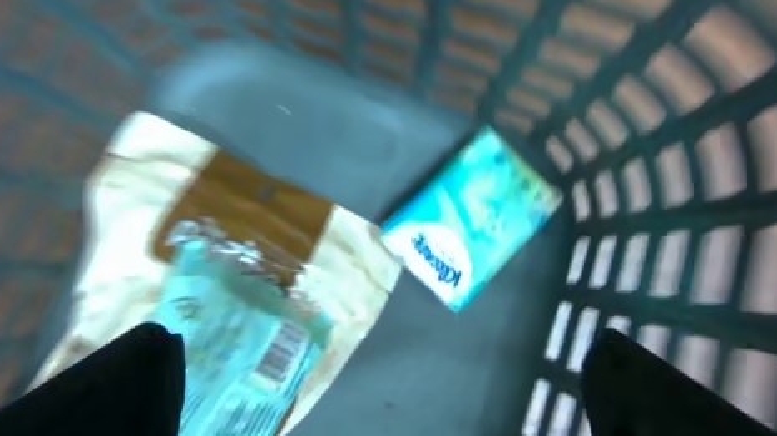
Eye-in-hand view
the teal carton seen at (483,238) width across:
5 centimetres
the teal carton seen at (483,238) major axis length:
8 centimetres
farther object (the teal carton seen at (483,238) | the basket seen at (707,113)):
the teal carton
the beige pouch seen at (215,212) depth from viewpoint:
26 centimetres
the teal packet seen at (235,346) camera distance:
23 centimetres
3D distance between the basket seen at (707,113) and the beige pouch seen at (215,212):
20 centimetres
